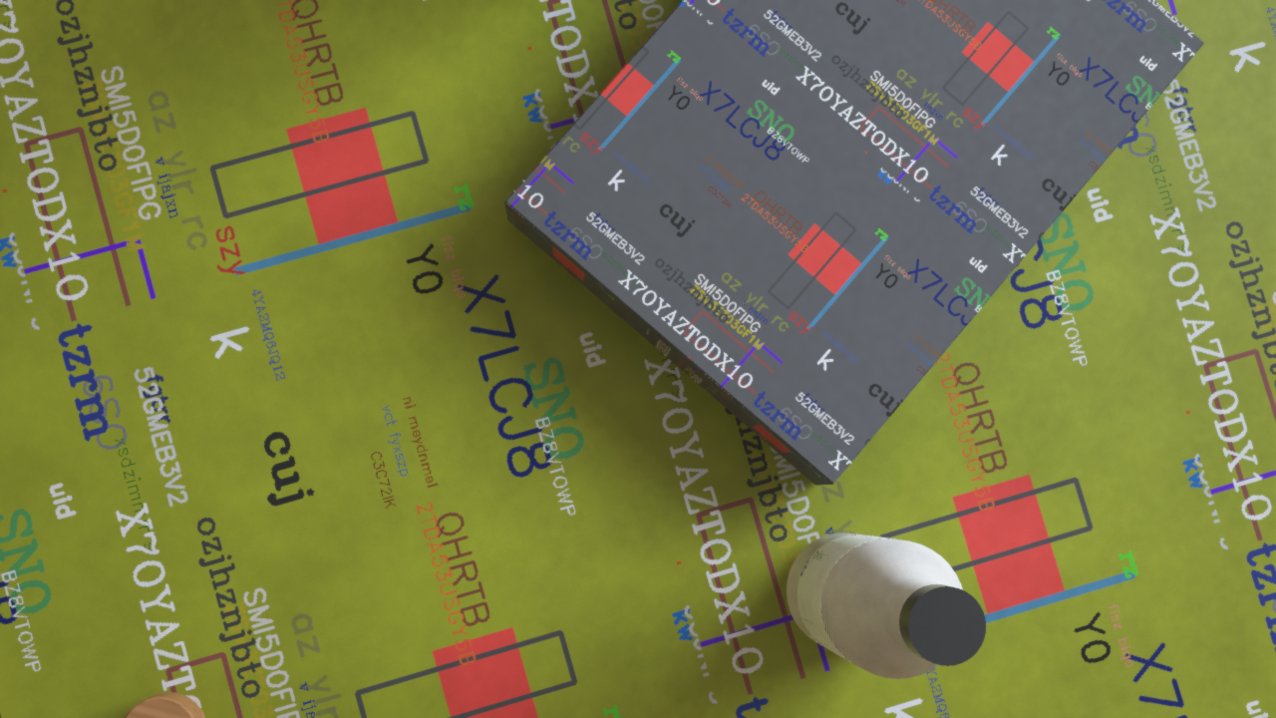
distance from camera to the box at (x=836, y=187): 32.5 inches
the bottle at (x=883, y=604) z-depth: 27.0 inches
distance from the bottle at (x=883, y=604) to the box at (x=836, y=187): 9.1 inches
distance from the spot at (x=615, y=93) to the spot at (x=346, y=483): 9.5 inches
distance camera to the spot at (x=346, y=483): 33.9 inches
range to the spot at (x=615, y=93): 32.5 inches
